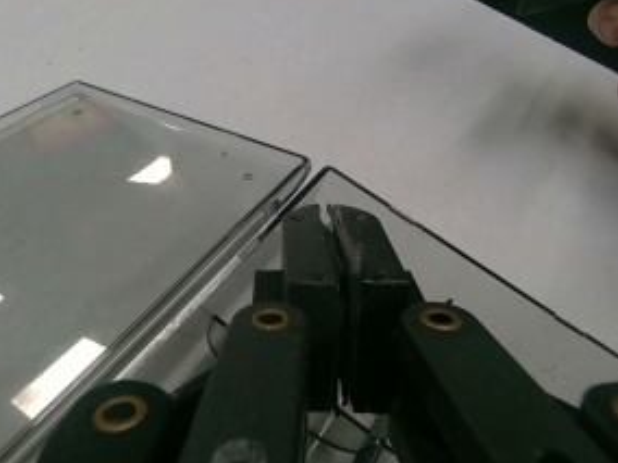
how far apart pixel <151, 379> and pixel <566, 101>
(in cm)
34.1
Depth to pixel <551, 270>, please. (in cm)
23.3
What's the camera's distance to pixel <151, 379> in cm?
14.5
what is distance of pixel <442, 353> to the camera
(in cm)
6.8
